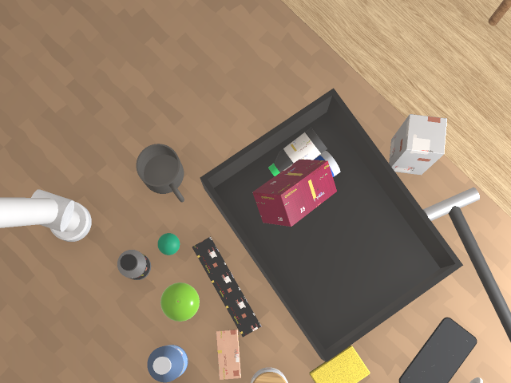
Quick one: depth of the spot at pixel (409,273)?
Around 1.52 meters.
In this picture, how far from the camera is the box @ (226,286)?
It's about 1.48 meters away.
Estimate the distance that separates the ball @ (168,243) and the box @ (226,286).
My estimate is 0.14 meters.
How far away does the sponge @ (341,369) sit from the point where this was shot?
That's 1.46 meters.
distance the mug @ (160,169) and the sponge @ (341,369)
The distance is about 0.52 meters.
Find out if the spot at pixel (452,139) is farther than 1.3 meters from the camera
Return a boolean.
True
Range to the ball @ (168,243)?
About 1.49 meters from the camera.
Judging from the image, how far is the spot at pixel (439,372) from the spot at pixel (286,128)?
0.54 meters
